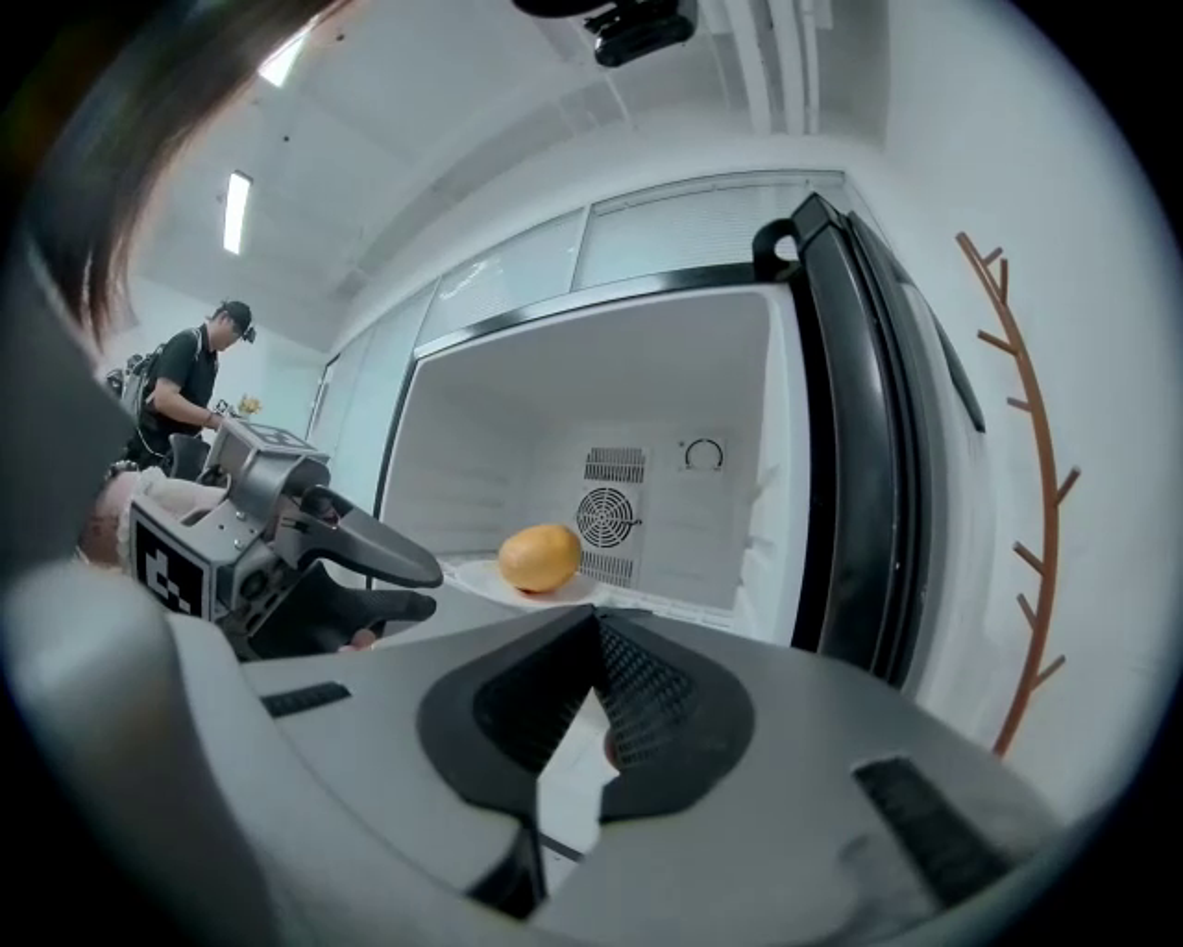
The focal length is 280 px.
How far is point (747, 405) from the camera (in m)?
0.26
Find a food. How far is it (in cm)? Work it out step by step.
Pixel: (540, 557)
Endpoints: (498, 558), (579, 558)
Size in pixels = 579 − 498 = 81 px
Real size ≈ 7.1 cm
Depth = focal length × real size / size in pixels = 280 × 7.1 / 81 = 24.5 cm
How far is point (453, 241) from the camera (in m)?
1.46
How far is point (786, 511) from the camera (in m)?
0.12
